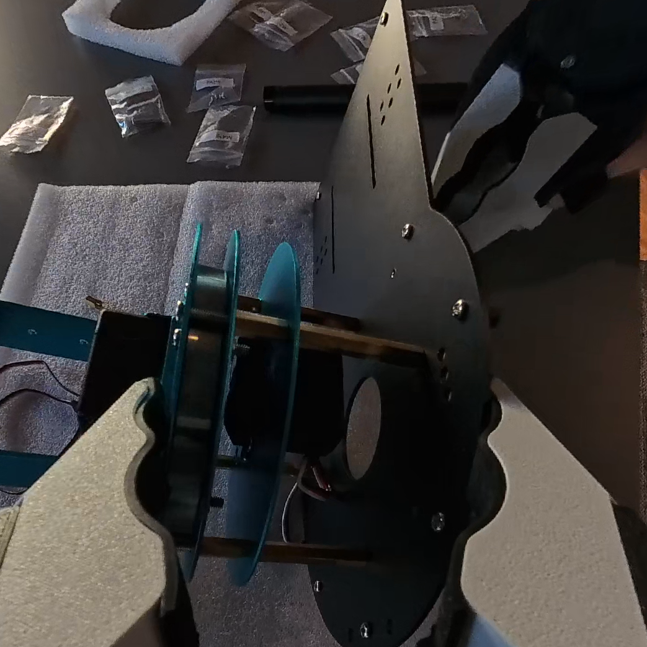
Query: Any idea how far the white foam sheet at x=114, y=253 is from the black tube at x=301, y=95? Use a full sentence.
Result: A straight line from the white foam sheet at x=114, y=253 to the black tube at x=301, y=95 would be 18.1 cm long.
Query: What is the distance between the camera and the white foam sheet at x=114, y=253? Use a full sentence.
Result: From the lens, the white foam sheet at x=114, y=253 is about 34.6 cm away.
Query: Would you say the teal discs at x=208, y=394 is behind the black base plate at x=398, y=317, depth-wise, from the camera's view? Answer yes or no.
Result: No
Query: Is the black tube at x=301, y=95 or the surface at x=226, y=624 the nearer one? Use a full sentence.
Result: Checking the black tube at x=301, y=95 against the surface at x=226, y=624, the one with less depth is the surface at x=226, y=624.
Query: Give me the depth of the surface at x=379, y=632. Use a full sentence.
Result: Looking through the camera, the surface at x=379, y=632 is about 13.7 cm away.
